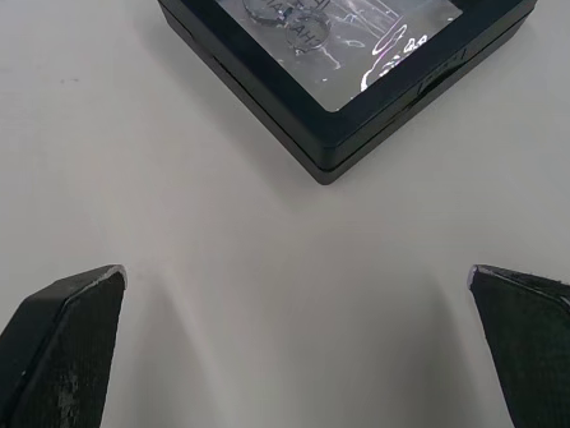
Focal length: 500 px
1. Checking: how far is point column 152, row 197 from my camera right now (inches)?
4.8 in.
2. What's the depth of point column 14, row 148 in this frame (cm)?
About 12.6 cm from the camera.
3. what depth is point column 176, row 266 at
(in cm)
Point column 176, row 266 sits about 11.5 cm away.
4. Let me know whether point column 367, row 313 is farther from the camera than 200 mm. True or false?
False.
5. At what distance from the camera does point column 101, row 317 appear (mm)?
Roughly 84 mm from the viewpoint.
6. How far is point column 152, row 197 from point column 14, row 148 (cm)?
Roughly 4.0 cm in a straight line.
